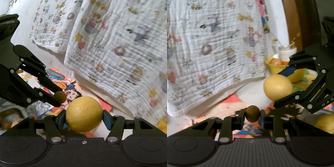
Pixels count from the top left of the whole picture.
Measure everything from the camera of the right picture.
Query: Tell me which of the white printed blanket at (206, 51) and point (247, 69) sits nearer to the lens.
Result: The white printed blanket at (206, 51)
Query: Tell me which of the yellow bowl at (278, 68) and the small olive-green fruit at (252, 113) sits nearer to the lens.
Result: The small olive-green fruit
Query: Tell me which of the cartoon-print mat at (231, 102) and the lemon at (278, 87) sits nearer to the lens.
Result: The lemon
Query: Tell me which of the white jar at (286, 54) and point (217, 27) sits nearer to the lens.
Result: Point (217, 27)
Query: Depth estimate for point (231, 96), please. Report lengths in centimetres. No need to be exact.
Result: 38 centimetres
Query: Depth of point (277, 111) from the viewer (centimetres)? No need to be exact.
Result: 28 centimetres
